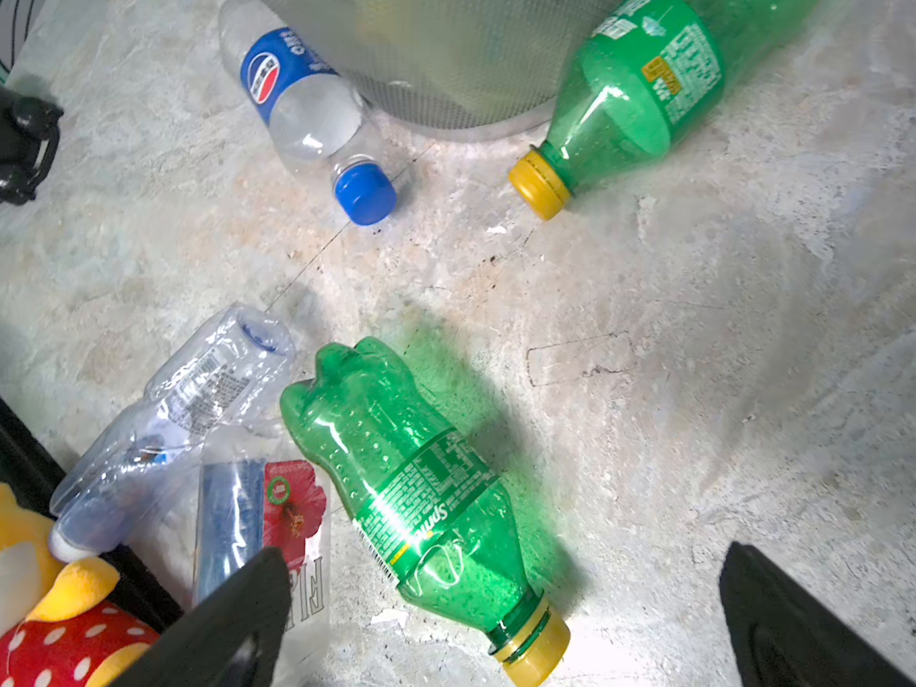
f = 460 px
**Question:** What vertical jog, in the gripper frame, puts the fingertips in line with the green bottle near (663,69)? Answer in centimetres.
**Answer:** It's 8.7 centimetres up.

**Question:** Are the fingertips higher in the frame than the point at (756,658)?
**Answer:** Yes.

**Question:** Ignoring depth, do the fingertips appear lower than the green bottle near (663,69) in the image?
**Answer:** Yes.

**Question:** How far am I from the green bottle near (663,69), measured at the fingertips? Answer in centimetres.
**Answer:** I estimate 18.0 centimetres.

